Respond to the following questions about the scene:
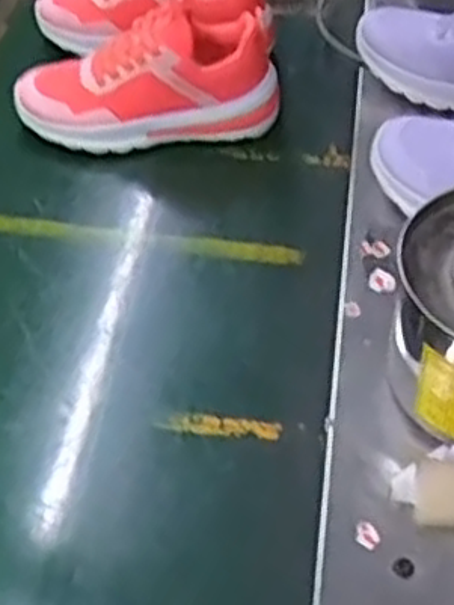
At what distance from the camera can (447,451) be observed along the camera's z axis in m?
0.622

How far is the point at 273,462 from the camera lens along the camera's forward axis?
65.7 centimetres

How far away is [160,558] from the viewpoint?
24.33 inches

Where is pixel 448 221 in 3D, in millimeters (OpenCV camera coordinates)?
(143, -53, 629)

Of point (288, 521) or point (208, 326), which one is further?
point (208, 326)

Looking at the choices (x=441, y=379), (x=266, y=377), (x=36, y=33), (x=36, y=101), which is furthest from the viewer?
(x=36, y=33)

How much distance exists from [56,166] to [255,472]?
1.165ft

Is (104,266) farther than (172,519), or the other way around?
(104,266)

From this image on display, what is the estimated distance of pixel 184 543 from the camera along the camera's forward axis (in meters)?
0.622

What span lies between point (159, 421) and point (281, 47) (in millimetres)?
425

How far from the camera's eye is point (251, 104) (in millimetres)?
840

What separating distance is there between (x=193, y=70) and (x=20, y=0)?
29.0 centimetres

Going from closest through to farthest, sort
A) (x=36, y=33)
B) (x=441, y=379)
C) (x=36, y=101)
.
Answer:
(x=441, y=379)
(x=36, y=101)
(x=36, y=33)

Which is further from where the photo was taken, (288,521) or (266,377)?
(266,377)

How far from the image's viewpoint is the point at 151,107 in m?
0.832

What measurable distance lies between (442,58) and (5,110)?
15.57 inches

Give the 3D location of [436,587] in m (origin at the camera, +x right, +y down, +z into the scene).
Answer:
(0.122, 0.165, 0.584)

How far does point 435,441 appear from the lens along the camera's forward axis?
24.79 inches

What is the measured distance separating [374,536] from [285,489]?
0.223 ft

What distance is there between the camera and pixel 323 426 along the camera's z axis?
2.157 feet

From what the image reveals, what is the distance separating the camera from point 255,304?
0.754 metres

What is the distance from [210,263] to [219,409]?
13.8 cm

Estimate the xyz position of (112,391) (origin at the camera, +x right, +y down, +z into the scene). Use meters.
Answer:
(-0.081, 0.063, 0.705)
